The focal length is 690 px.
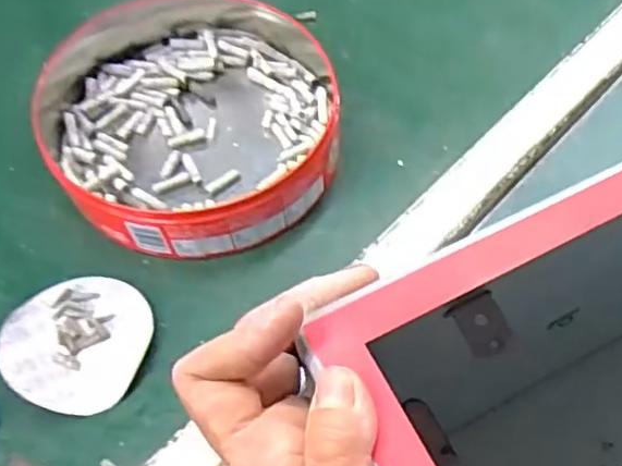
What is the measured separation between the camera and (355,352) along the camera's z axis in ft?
0.717

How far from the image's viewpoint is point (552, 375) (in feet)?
1.690

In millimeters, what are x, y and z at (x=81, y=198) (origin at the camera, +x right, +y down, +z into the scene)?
(-185, -25, 607)

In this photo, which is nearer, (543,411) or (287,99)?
(543,411)

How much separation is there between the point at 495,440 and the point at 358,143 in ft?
0.992

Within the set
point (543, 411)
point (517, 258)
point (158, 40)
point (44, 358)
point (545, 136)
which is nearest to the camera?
point (517, 258)

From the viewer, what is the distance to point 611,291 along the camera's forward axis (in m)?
0.516

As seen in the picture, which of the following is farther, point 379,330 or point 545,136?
point 545,136

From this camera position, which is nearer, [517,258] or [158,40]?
[517,258]

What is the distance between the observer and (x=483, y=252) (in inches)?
9.35

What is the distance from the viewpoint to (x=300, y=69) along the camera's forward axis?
0.693 meters

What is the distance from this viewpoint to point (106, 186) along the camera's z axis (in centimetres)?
63.5

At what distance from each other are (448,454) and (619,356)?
1.011 ft

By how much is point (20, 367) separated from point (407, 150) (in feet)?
1.215

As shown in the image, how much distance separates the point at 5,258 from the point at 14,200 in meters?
0.059

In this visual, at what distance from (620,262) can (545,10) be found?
1.113ft

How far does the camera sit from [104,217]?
59.7 centimetres

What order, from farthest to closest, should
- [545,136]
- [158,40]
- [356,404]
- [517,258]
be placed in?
[158,40]
[545,136]
[517,258]
[356,404]

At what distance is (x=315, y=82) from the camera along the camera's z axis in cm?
68.4

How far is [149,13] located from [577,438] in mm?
568

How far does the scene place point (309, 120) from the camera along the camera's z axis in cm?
65.5

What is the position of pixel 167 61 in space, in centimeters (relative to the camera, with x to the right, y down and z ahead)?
(-13.2, -15.9, 71.0)

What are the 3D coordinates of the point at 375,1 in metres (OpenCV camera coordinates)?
(0.070, -0.233, 0.736)
